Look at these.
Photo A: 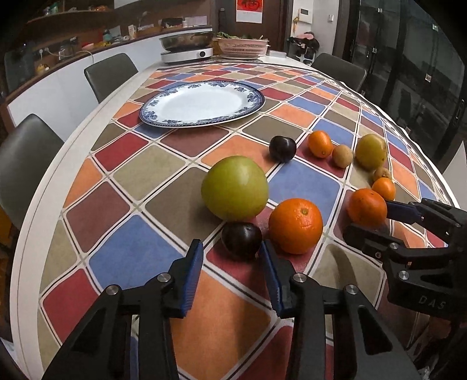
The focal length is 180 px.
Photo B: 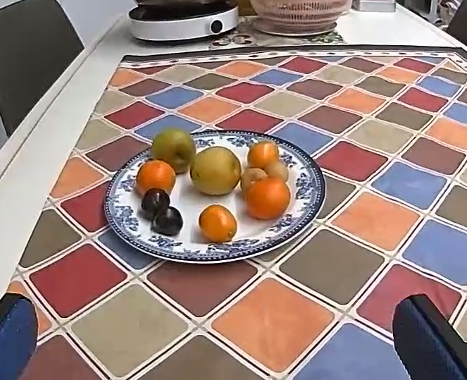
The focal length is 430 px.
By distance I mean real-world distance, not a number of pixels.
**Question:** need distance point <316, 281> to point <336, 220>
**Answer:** It comes to 3.1 inches.

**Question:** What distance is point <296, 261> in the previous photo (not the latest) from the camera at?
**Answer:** Close to 4.8 inches.

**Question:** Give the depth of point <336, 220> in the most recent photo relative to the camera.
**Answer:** Around 15.4 inches.

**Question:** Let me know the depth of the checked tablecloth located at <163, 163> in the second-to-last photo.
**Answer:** Estimated at 7.3 inches.

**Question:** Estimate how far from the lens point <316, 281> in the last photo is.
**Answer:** It's about 13.1 inches away.

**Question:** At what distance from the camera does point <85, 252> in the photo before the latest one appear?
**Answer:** Around 4.6 inches.

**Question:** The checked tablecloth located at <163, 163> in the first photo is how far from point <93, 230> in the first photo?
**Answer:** About 4.1 inches.

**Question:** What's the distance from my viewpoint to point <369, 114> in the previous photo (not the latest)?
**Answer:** I'd estimate 13.1 inches.

